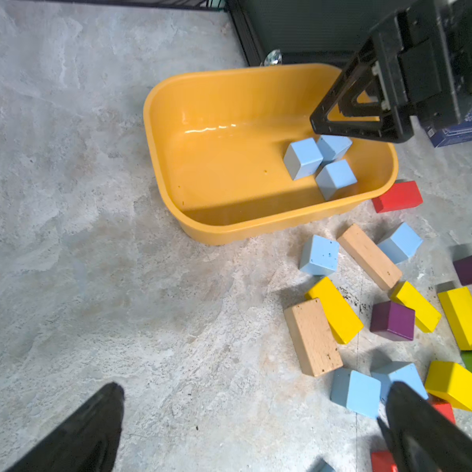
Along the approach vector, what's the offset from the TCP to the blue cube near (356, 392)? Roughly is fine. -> 9 centimetres.
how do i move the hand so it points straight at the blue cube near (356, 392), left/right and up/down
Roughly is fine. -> Right: 9 centimetres / down: 13 centimetres.
